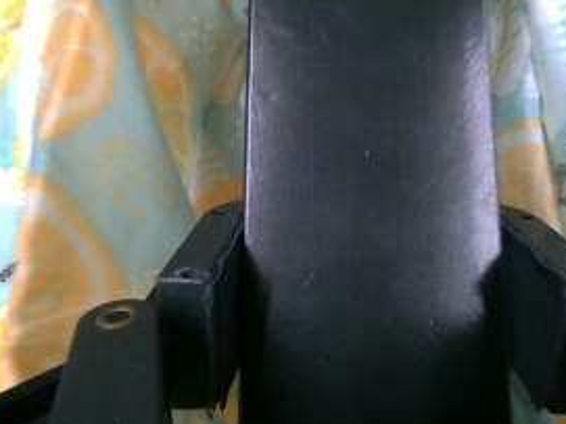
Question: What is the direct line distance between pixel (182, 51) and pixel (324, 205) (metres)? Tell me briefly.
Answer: Looks like 0.094m.

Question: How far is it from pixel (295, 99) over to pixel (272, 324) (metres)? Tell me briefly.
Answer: About 0.042m apart.

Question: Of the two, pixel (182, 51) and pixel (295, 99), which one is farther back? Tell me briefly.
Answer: Pixel (182, 51), I'd say.

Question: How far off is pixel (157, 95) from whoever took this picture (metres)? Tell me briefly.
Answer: 0.146m or so.

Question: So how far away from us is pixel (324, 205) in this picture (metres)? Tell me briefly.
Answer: Depth: 0.082m.

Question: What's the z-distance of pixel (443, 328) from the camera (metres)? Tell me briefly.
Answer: 0.077m.

